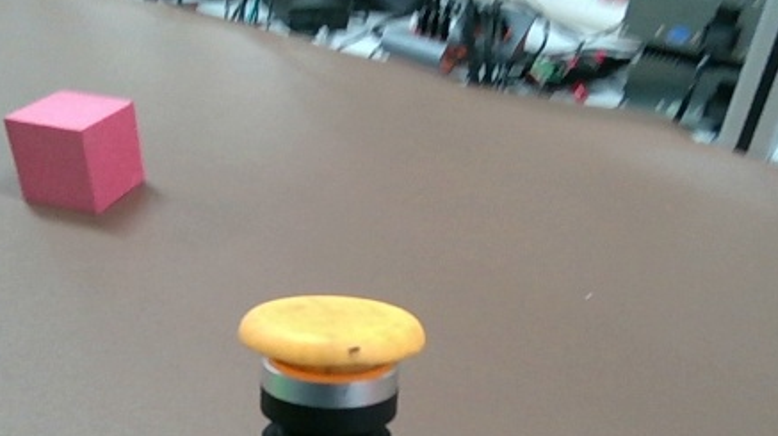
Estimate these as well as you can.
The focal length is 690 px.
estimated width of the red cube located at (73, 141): 0.079 meters
